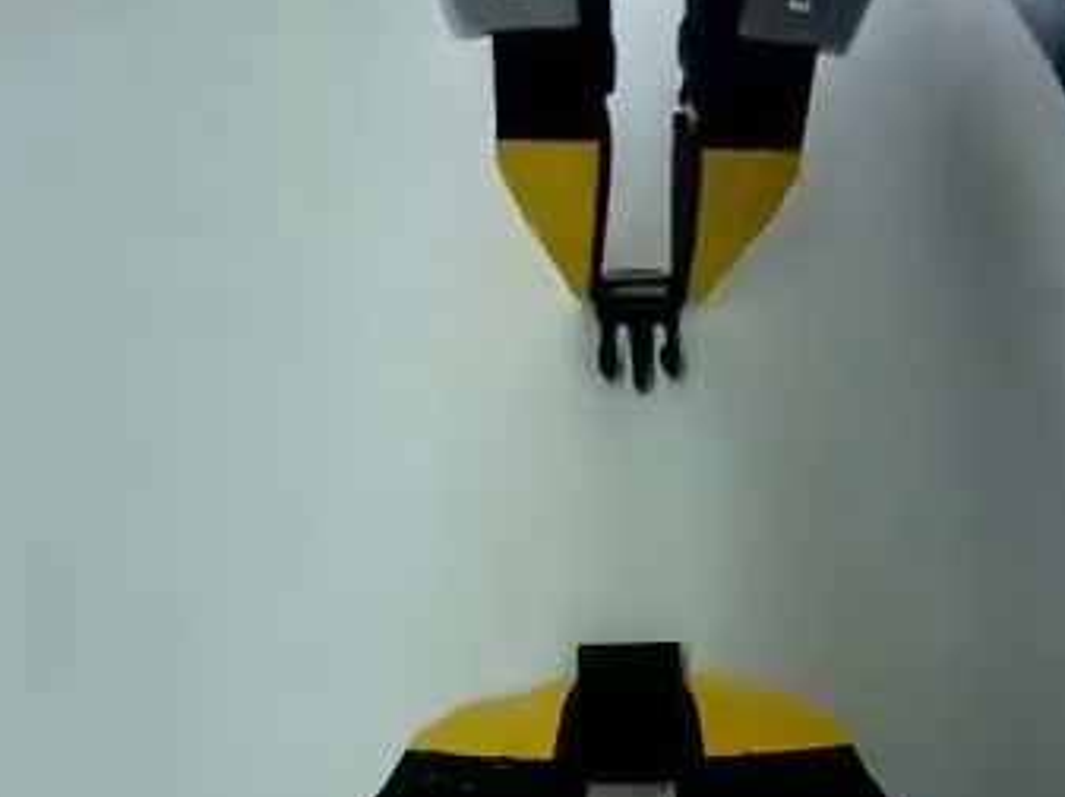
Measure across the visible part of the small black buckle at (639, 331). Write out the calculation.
Real span ≈ 2.7 cm
Endpoints: (639, 273), (639, 390)
Apparent span = 390 - 273 = 117 px
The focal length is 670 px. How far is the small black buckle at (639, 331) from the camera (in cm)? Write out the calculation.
Distance = focal length * real span / apparent span = 670 * 2.7 / 117 = 15.5 cm
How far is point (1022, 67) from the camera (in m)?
0.221
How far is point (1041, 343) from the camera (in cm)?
15.7
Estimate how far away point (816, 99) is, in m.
0.200
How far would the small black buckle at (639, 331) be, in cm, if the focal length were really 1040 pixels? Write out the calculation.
Distance = focal length * real span / apparent span = 1040 * 2.7 / 117 = 24.0 cm
